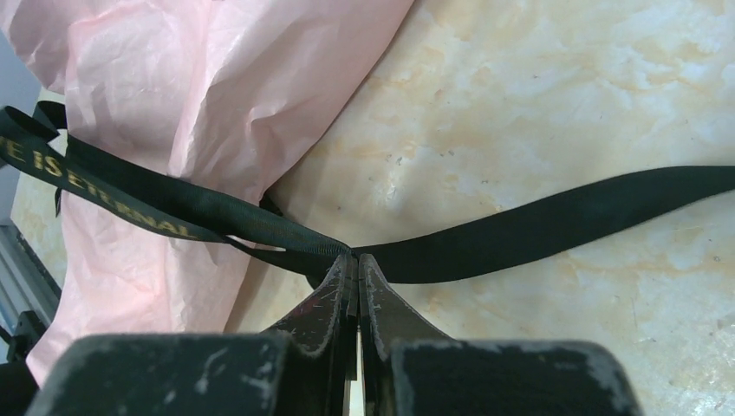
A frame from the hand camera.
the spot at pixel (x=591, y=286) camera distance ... 14.9 cm.
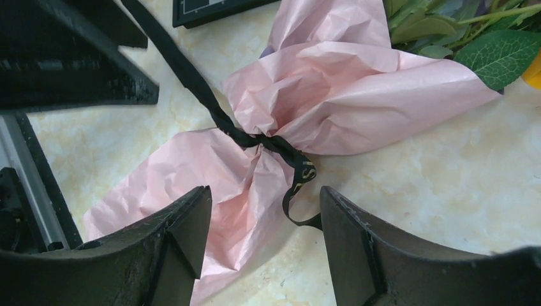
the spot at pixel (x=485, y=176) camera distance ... 22.2 cm.
